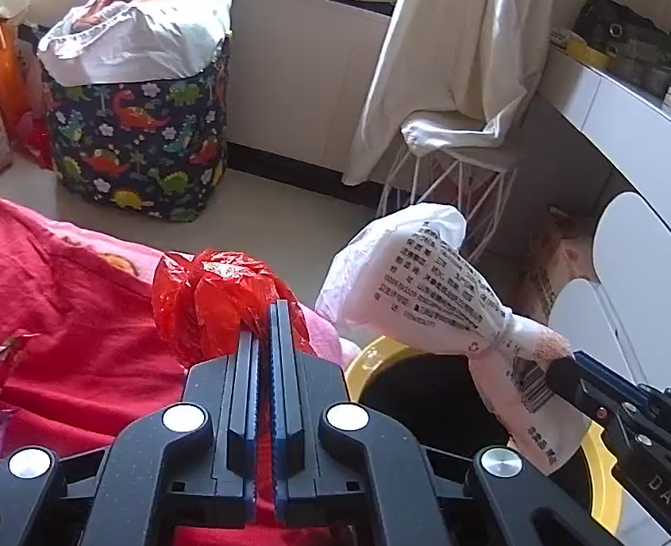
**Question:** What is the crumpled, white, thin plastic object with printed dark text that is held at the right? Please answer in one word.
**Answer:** Bag

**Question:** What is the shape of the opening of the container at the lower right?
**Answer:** Round

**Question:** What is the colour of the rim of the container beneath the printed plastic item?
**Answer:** The rim is yellow.

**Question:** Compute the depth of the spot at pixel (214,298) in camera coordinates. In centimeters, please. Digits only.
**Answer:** 11.5

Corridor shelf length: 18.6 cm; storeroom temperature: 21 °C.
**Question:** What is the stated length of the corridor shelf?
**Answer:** 18.6 cm

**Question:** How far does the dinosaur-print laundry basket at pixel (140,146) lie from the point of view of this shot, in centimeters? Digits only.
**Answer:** 112.1

